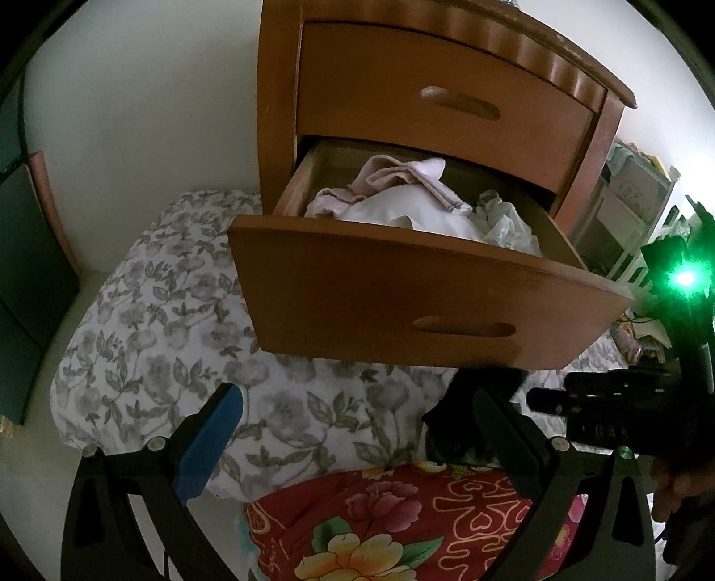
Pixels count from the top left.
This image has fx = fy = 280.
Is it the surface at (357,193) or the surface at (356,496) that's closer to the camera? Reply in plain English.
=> The surface at (356,496) is nearer.
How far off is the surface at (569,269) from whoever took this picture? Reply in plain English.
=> Approximately 17.3 cm.
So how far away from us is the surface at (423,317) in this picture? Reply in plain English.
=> Maybe 21.3 cm.
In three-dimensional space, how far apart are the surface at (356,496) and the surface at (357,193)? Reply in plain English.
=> Estimated: 33.2 cm.
